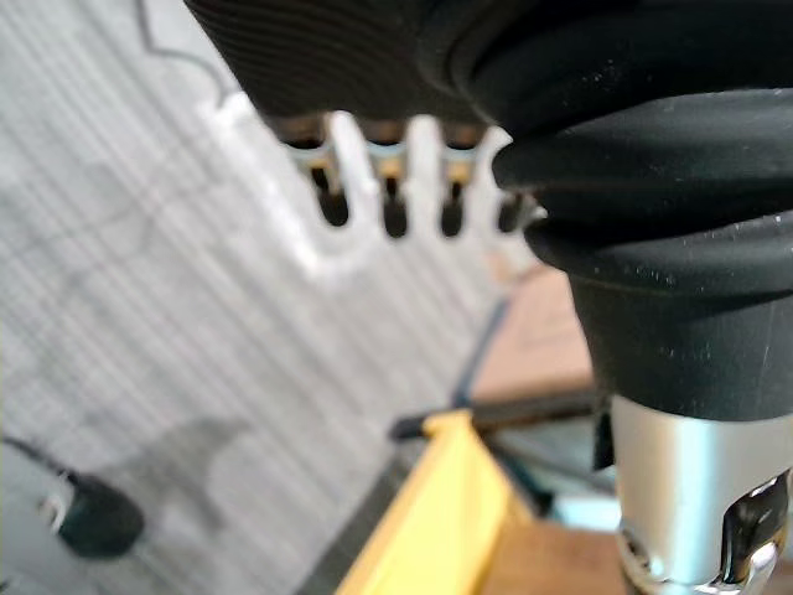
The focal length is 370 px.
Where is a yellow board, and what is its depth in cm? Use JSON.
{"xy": [434, 542], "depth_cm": 48.9}
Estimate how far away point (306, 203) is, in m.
0.787
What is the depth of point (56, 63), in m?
0.528
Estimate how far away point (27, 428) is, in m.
0.416
